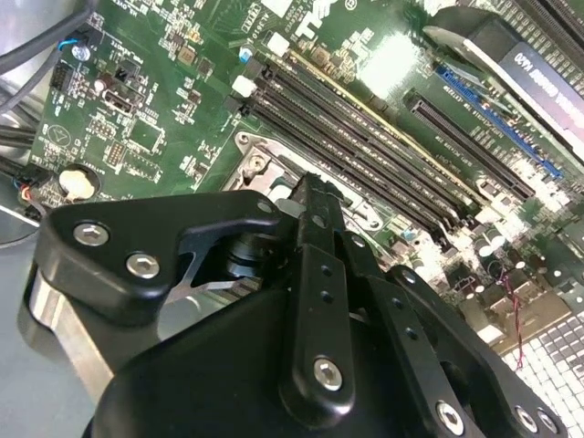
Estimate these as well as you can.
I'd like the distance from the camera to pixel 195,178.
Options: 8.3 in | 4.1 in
8.3 in
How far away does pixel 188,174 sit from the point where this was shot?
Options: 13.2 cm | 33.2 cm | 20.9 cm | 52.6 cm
20.9 cm
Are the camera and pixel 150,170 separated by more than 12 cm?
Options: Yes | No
Yes
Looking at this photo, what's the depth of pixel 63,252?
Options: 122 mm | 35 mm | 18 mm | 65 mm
65 mm
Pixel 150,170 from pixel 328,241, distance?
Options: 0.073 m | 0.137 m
0.137 m
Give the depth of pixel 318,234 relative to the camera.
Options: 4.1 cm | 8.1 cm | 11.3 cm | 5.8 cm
11.3 cm
